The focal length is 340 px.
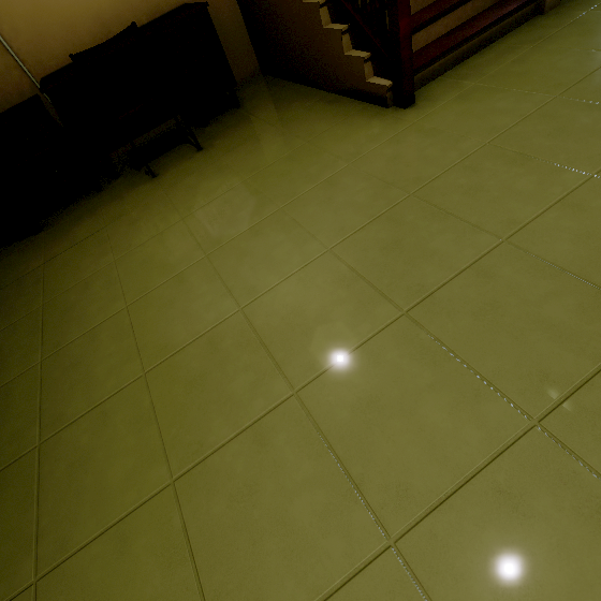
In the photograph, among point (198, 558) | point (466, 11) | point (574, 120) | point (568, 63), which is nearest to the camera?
point (198, 558)

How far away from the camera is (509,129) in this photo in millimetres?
1781

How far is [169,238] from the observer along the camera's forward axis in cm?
210

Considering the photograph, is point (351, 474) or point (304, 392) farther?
point (304, 392)

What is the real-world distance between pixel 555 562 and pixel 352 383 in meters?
0.62

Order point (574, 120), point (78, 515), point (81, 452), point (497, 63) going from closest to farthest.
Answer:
point (78, 515) < point (81, 452) < point (574, 120) < point (497, 63)

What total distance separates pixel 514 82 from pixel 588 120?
597mm

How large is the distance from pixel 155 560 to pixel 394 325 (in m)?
1.06

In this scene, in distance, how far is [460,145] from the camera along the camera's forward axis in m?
1.82

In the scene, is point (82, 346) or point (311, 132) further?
point (311, 132)

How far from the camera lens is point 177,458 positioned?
1206mm

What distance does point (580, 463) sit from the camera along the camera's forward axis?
2.96 ft

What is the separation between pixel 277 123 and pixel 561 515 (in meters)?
2.75

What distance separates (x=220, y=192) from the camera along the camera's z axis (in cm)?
226

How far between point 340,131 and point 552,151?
1215 mm

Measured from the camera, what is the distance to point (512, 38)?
2.38 m

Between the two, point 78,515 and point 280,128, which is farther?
point 280,128

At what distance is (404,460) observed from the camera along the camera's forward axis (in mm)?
1012

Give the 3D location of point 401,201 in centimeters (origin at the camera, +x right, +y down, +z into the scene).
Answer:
(49, -49, 168)

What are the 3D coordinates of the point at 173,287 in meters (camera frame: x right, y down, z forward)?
(-0.68, -0.07, 1.79)

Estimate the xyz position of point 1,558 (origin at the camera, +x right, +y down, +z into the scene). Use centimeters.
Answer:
(-102, 88, 117)

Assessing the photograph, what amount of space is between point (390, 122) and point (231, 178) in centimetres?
110

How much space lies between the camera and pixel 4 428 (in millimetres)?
1524
